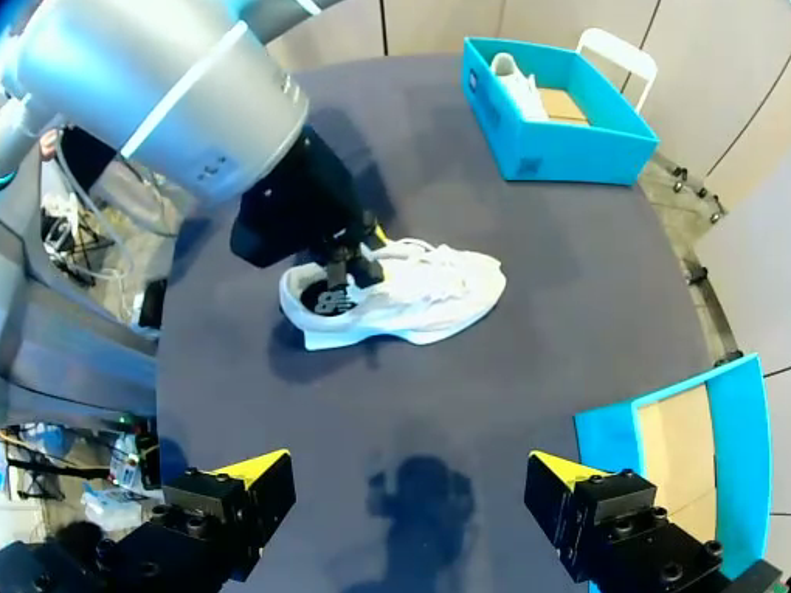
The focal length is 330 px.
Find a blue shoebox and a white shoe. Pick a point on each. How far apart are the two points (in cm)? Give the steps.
Blue shoebox: pixel (608, 151), depth: about 43.2 cm
White shoe: pixel (436, 291), depth: about 37.7 cm
Difference in the image plane: about 42.4 cm
Depth difference = 43.2 - 37.7 = 5.5 cm
Distance = sqrt(difference in the image plane^2 + depth difference^2) = sqrt(42.4^2 + 5.5^2) = 42.8 cm
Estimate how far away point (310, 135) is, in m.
0.185
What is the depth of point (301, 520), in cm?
37.3
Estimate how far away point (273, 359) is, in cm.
43.8
